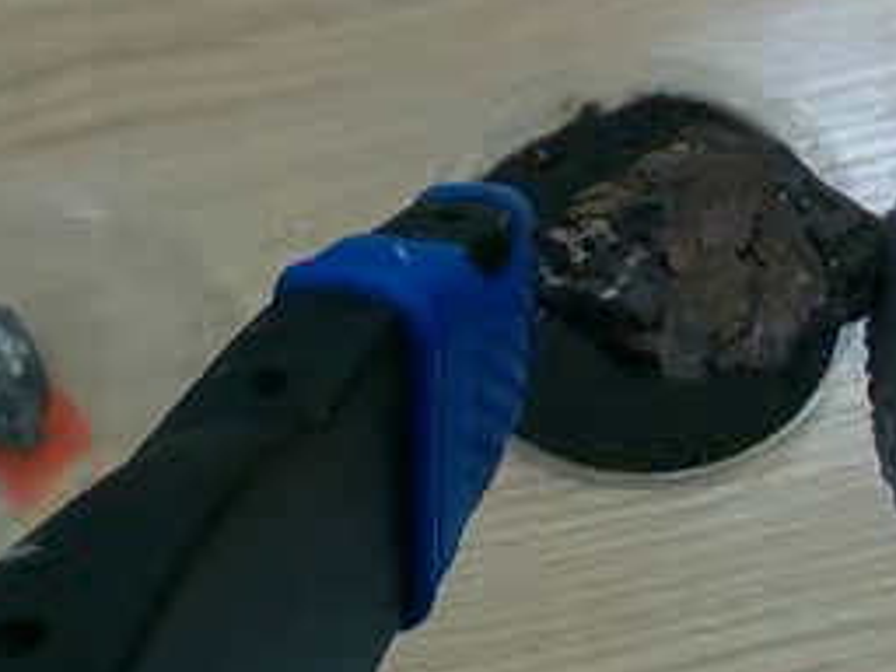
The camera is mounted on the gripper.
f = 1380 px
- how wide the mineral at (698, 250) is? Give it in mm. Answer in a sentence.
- The span of the mineral at (698, 250) from edge to edge is 26mm.
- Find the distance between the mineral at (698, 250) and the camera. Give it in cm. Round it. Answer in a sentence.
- The distance between the lens and the mineral at (698, 250) is 14cm.
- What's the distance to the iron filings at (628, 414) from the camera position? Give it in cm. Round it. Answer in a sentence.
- Seen from the camera, the iron filings at (628, 414) lies at a depth of 27cm.
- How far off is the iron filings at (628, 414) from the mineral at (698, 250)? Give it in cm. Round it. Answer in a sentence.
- Measured in 3D, the distance from the mineral at (698, 250) to the iron filings at (628, 414) is 14cm.
